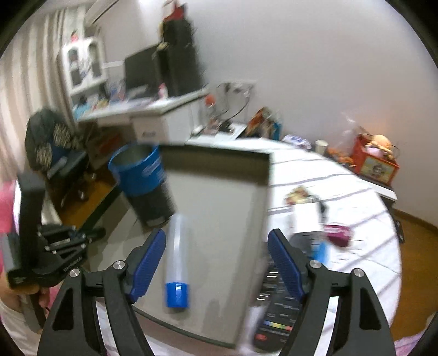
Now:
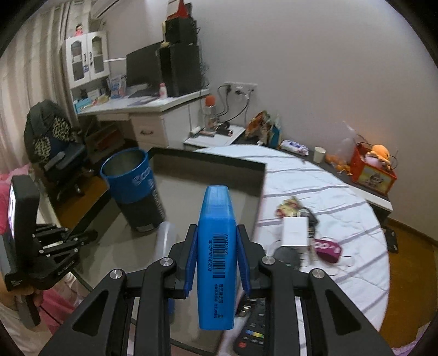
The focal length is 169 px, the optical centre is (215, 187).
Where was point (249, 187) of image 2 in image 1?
[256, 177]
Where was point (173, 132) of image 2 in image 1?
[175, 132]
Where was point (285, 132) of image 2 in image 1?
[286, 128]
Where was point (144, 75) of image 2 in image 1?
[142, 78]
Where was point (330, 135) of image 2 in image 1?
[331, 128]
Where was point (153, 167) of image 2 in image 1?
[161, 161]
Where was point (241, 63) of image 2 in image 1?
[238, 62]
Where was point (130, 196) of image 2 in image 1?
[141, 187]
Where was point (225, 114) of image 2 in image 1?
[225, 113]
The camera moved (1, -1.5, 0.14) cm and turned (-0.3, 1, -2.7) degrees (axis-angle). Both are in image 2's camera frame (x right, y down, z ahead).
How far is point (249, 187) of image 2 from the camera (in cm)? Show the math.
Match in image 1: (256, 177)
Lens distortion: small
Without the rotation = (256, 177) rotated by (0.3, -1, 2.7) degrees = (253, 178)
Disparity in y = 178 − 187 = -9 px, too small to triangulate
Depth ≈ 30.7 cm
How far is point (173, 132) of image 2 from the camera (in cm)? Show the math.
Match in image 1: (175, 132)
Lens distortion: small
Without the rotation = (175, 132) rotated by (0.3, -1, 2.7) degrees = (174, 129)
Disparity in y = 129 − 132 = -3 px, too small to triangulate
Depth ≈ 97.4 cm
